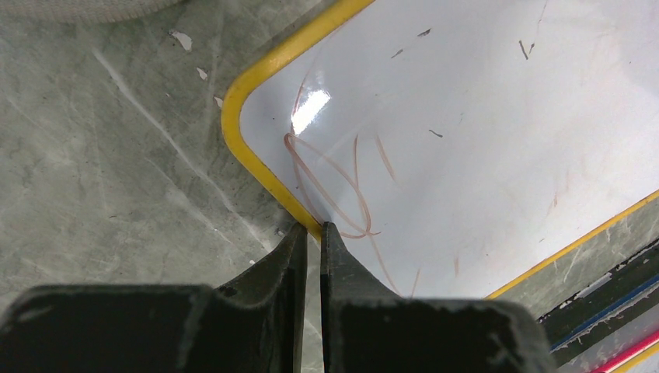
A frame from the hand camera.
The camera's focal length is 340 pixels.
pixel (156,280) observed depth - 14.5 cm
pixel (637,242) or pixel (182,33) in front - pixel (182,33)
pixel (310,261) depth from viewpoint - 9.8 cm
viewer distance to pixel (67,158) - 10.8 cm
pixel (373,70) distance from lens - 11.8 cm
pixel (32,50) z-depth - 9.0 cm
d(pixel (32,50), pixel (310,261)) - 9.6 cm
